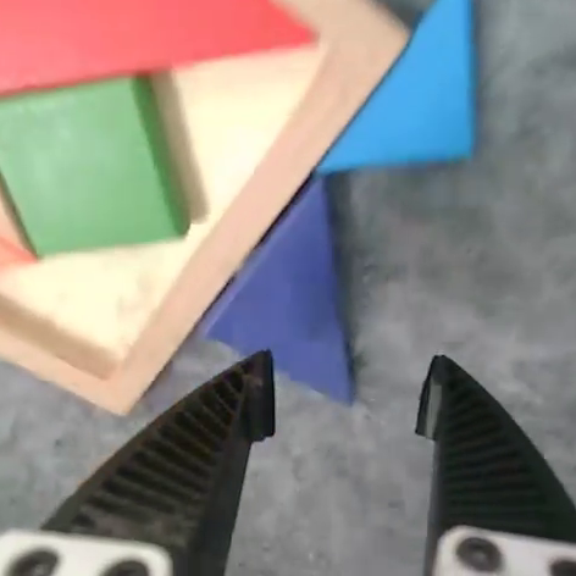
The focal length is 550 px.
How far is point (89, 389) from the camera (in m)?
0.148
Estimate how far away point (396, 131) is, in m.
0.112
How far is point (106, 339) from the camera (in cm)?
14.7
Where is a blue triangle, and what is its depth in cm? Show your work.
Location: (416, 118)
Endpoints: (386, 75), (474, 138)
Size in the image = √((474 - 386)² + (138 - 75)²) = 108 px
Actual size ≈ 2.2 cm
Distance = focal length · actual size / size in the image = 550 · 2.2 / 108 = 11.2 cm
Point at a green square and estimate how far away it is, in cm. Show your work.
Location: (78, 151)
Endpoints: (3, 181), (167, 154)
Size in the image = √((167 - 3)² + (181 - 154)²) = 166 px
Actual size ≈ 3.5 cm
Distance = focal length · actual size / size in the image = 550 · 3.5 / 166 = 11.6 cm
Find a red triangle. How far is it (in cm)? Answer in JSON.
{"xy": [21, 39], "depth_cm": 10.4}
